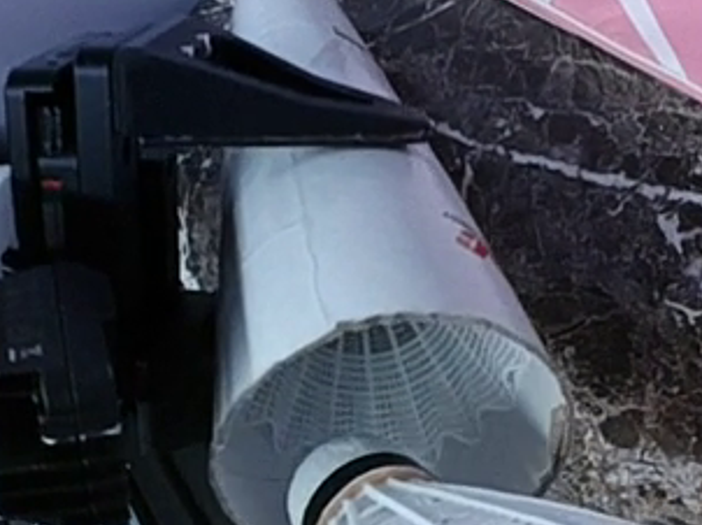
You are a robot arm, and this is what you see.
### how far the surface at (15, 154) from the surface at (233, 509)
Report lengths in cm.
Somewhere around 9.8 cm.

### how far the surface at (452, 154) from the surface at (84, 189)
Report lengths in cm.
Somewhere around 24.3 cm.

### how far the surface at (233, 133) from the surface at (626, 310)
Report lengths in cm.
Somewhere around 18.8 cm.

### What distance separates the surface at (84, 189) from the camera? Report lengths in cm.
I'd estimate 17.8 cm.

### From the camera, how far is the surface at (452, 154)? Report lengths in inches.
I'd estimate 15.4 in.

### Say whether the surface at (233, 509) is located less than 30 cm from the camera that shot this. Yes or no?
Yes

